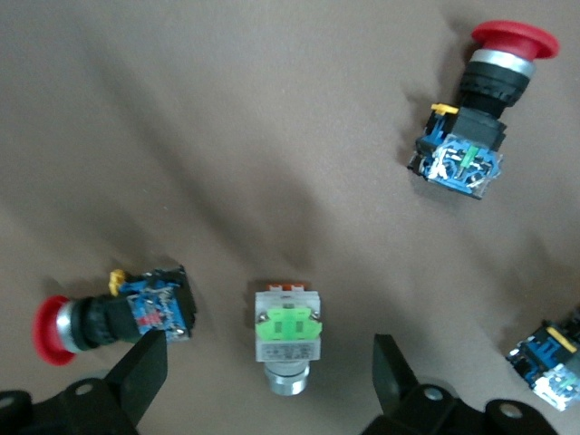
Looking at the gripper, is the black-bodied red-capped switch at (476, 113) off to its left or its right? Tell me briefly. Right for the black-bodied red-capped switch at (476, 113).
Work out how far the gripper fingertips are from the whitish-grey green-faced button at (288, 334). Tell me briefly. Close to 3.0 centimeters.
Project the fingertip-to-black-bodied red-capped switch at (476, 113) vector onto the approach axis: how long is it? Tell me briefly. About 0.7 centimeters.
